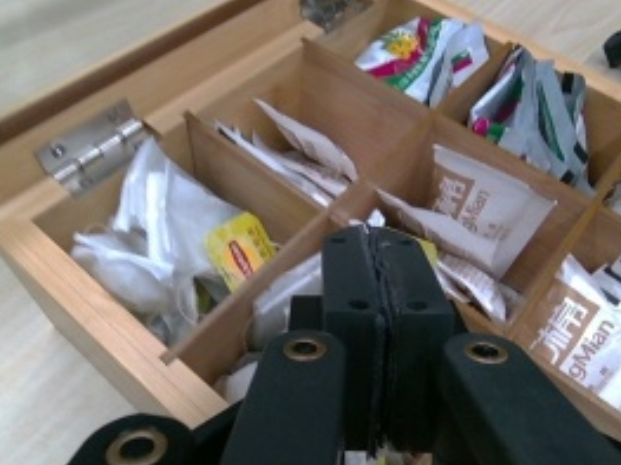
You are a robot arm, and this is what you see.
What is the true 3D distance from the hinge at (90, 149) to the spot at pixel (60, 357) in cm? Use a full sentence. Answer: The segment joining the hinge at (90, 149) and the spot at pixel (60, 357) has a length of 9.2 cm.
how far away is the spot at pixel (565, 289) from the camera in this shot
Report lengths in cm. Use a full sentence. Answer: Along the camera's viewing axis, the spot at pixel (565, 289) is 17.9 cm out.
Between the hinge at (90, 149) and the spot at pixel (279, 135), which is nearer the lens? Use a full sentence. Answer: Of the spot at pixel (279, 135) and the hinge at (90, 149), the lower depth value goes to the hinge at (90, 149).
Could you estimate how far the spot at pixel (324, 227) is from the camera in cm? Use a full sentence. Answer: Seen from the camera, the spot at pixel (324, 227) lies at a depth of 17.6 cm.
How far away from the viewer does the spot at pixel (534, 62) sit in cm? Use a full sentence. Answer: From the lens, the spot at pixel (534, 62) is about 23.2 cm away.
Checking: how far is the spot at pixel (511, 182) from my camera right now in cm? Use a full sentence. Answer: Judging by eye, the spot at pixel (511, 182) is 19.1 cm from the camera.
